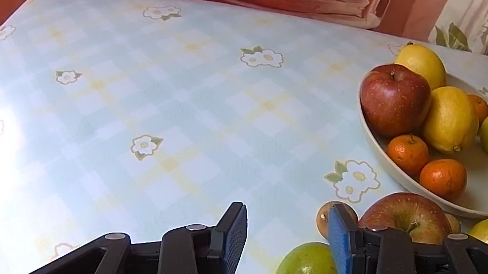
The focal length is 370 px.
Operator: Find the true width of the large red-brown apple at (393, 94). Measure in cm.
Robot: Around 6.1 cm
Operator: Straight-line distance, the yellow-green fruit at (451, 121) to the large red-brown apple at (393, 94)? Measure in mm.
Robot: Around 60 mm
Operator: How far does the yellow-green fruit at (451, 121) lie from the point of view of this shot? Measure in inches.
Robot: Around 11.7 in
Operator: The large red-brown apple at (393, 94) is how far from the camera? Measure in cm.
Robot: Around 28.9 cm
